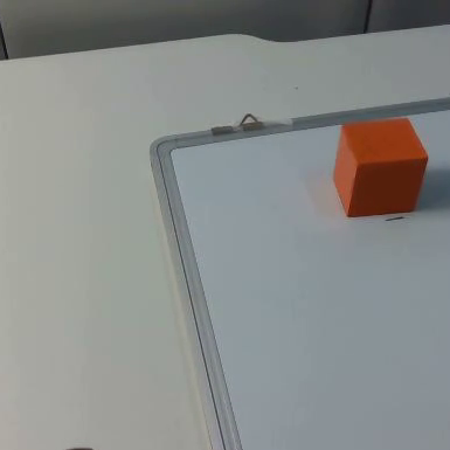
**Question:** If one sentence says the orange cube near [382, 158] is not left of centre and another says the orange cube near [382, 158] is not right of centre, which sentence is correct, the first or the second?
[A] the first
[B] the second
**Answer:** [A]

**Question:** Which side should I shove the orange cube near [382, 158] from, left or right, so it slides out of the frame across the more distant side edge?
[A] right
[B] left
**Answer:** [A]

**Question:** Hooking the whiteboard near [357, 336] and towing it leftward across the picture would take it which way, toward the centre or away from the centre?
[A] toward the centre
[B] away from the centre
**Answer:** [A]

